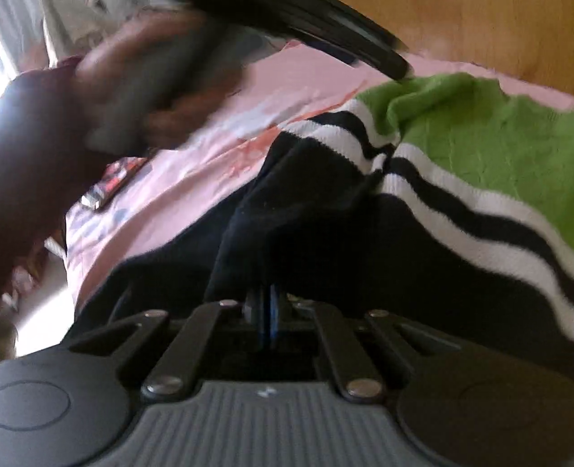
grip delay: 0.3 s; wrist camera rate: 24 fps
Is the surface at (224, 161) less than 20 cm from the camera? no
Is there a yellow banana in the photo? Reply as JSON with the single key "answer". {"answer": "no"}
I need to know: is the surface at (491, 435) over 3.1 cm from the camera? yes
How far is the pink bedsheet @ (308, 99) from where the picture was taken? 48.7 cm from the camera.
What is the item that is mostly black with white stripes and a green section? A piece of clothing
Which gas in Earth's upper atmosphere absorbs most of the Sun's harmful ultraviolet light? Ozone absorbs most of the Sun's harmful ultraviolet light.
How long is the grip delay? The grip delay is 0.3 s.
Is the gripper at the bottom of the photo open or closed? Closed or nearly closed
